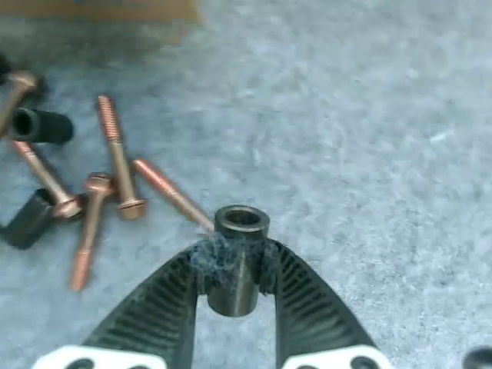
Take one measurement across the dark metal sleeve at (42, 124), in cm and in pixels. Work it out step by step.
Real span ≈ 1.6 cm
Edges: (40, 142), (44, 112)
Apparent span = √((44 - 40)² + (142 - 112)²) = 30 px
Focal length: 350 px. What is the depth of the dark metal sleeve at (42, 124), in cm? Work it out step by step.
Depth = focal length × real span / apparent span = 350 × 1.6 / 30 = 18.7 cm
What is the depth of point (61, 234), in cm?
21.4
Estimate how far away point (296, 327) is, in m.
0.086
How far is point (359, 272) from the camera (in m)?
0.204
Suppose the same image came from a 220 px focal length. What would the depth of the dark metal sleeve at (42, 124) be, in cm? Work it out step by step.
Depth = focal length × real span / apparent span = 220 × 1.6 / 30 = 11.7 cm
